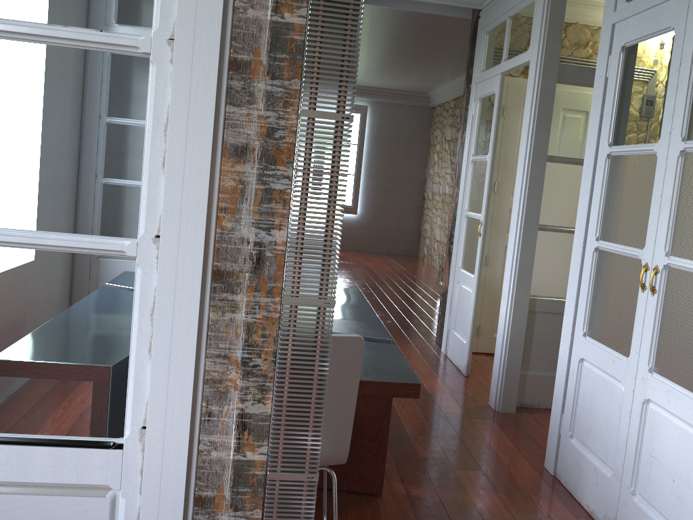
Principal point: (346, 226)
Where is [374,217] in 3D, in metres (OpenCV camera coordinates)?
(0.52, -0.16, 11.15)

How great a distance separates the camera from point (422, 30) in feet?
21.2

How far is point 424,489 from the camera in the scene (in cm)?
270

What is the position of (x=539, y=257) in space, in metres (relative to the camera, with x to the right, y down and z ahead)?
(1.22, 0.20, 3.78)

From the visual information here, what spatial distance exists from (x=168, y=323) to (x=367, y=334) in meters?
1.53

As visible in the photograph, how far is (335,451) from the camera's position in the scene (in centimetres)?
182

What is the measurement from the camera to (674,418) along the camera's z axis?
7.10 feet

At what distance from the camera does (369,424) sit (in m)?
2.58

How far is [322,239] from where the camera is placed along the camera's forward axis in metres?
1.28

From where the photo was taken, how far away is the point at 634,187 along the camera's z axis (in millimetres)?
2527

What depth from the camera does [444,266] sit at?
5.17m

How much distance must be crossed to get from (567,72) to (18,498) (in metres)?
3.50

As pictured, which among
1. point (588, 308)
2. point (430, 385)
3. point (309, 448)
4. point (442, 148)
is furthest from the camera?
point (442, 148)

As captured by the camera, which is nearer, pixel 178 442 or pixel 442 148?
pixel 178 442

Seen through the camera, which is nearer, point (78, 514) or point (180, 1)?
point (180, 1)

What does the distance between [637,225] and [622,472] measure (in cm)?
100

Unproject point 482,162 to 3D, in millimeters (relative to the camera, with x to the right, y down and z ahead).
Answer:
(1009, -473, 4457)

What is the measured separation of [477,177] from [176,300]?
11.7 ft

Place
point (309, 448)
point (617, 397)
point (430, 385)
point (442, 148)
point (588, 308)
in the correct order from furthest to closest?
point (442, 148)
point (430, 385)
point (588, 308)
point (617, 397)
point (309, 448)

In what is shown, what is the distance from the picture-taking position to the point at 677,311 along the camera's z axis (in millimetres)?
2193

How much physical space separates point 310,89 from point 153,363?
26.9 inches

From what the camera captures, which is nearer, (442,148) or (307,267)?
(307,267)

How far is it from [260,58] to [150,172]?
336 millimetres
